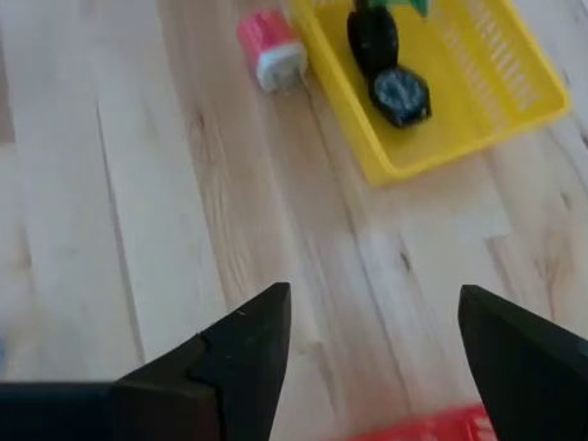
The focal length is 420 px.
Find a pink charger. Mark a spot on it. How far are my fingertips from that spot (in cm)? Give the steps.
Where the fingertips would meet: pixel (377, 302), depth: about 10.9 cm
Pink charger: pixel (267, 37), depth: about 23.0 cm
Ahead = object depth - fingertip depth = 23.0 - 10.9 = 12.1 cm
Right of the fingertips: about -5.0 cm
Down from the fingertips: about -12.7 cm
Distance = sqrt(ahead^2 + right^2 + down^2) = sqrt(12.1^2 + (-5.0)^2 + (-12.7)^2) = 18.2 cm
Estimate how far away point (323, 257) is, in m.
0.231
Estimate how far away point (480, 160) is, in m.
0.264
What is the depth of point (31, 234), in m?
0.211
